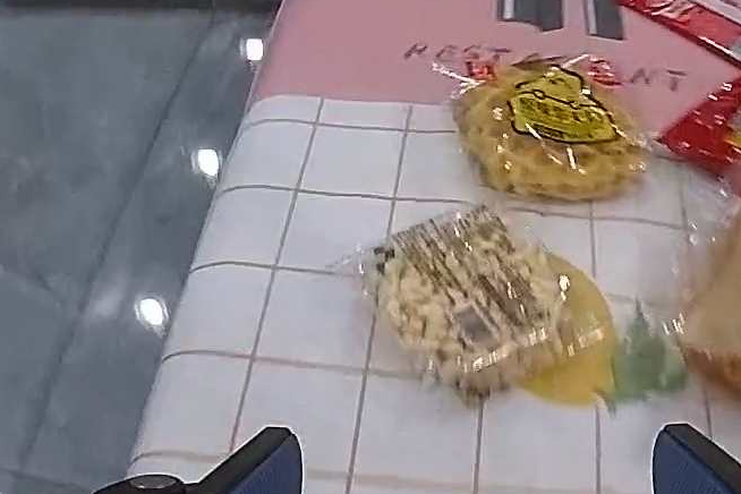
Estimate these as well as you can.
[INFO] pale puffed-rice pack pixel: column 471, row 303
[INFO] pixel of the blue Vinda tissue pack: Not in frame.
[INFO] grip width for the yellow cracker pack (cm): 7.3
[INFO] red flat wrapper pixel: column 722, row 30
